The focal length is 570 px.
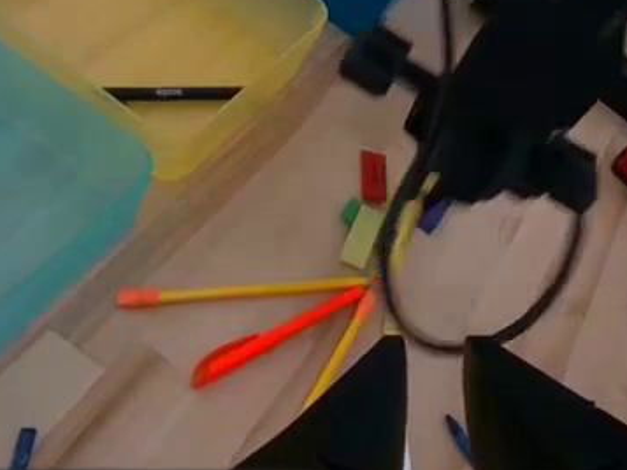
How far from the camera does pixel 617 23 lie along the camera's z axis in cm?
21.1

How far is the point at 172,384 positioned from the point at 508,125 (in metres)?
0.251

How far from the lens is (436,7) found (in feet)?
2.006

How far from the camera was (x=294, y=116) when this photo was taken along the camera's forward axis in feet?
1.589

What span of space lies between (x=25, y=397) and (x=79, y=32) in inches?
10.72

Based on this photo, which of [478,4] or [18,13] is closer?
[18,13]

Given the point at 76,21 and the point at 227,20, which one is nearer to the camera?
the point at 76,21

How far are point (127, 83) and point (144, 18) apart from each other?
0.224 ft

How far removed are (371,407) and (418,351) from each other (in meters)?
0.358

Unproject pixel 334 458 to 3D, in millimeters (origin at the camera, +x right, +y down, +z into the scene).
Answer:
(2, 24, 60)

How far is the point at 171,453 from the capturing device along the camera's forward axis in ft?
1.129

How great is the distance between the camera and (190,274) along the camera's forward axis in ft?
1.308

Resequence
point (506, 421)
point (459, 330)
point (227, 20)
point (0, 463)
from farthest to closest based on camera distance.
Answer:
1. point (227, 20)
2. point (459, 330)
3. point (0, 463)
4. point (506, 421)

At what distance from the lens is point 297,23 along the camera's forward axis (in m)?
0.487

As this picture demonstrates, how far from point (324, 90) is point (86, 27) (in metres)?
0.187

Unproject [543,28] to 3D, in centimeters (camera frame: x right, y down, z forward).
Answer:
(9.3, -8.4, 22.5)

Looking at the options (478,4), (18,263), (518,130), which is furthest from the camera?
(478,4)

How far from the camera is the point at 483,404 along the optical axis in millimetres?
85

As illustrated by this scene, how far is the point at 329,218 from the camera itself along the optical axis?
44.9cm

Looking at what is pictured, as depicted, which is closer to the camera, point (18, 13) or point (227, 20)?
point (18, 13)

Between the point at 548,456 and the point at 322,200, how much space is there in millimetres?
398

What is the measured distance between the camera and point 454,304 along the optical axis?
44.5 cm

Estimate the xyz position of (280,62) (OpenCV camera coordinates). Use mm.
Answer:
(-22, -124, 425)
